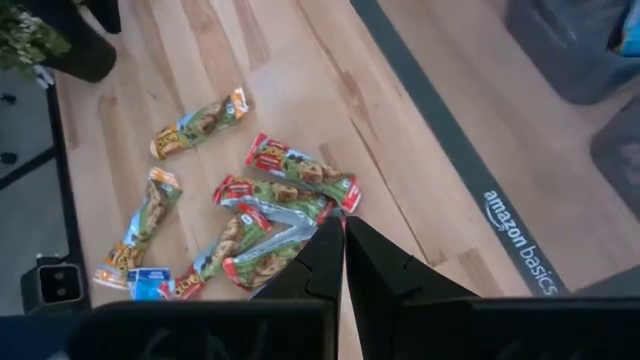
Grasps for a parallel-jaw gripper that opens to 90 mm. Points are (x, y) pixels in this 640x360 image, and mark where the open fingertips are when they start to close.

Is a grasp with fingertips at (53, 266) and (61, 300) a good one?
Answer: No

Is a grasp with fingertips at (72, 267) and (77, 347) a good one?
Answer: No

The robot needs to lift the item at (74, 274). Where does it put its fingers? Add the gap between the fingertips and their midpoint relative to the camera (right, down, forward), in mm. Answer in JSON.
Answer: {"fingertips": [[59, 245], [60, 322]], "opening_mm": 85, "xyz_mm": [-291, 119, 364]}

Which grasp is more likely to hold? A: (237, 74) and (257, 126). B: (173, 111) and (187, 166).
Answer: B

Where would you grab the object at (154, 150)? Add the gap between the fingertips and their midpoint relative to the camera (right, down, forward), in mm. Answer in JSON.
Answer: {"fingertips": [[196, 107], [208, 148]], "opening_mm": 59, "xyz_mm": [-136, -59, 383]}

